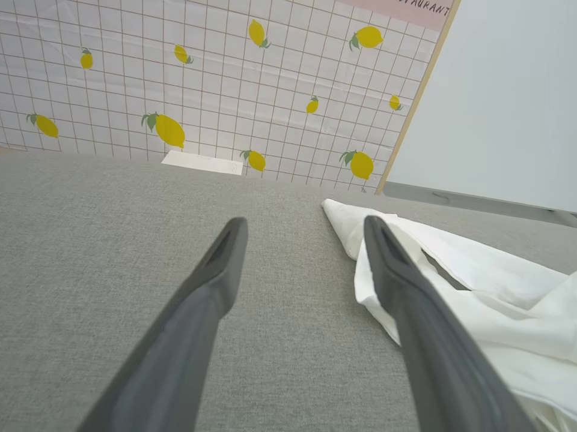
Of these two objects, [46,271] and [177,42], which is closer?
[46,271]

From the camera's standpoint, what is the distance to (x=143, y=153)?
2.774 feet

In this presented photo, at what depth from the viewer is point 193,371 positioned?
6.7cm

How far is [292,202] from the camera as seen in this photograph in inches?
14.17

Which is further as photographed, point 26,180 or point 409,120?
point 409,120

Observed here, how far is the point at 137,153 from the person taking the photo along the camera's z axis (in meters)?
0.837

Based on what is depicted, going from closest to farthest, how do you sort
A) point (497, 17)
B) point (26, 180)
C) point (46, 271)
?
point (46, 271)
point (26, 180)
point (497, 17)

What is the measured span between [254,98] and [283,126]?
0.113 m

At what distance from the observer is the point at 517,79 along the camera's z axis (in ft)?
3.099

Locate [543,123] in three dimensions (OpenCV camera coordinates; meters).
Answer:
(0.960, -0.350, 1.044)

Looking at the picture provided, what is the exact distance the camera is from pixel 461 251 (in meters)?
0.326

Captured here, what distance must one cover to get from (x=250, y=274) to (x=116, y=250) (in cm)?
11.0

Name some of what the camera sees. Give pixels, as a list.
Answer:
- garment [511, 312]

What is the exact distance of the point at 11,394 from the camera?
0.145 meters

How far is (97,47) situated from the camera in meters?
0.678

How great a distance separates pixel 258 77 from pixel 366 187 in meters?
0.473

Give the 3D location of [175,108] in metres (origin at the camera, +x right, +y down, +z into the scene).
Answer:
(-0.307, -0.290, 0.779)

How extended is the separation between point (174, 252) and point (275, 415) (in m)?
0.145
